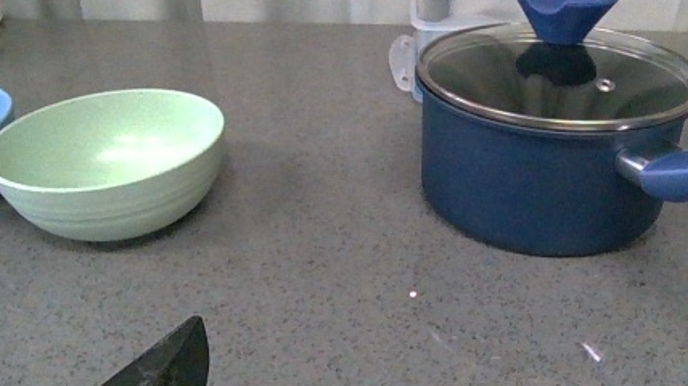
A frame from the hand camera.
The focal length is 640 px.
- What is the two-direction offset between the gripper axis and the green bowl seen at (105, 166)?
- left 0.216 metres / down 0.134 metres
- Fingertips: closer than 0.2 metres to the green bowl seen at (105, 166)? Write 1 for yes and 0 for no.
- 0
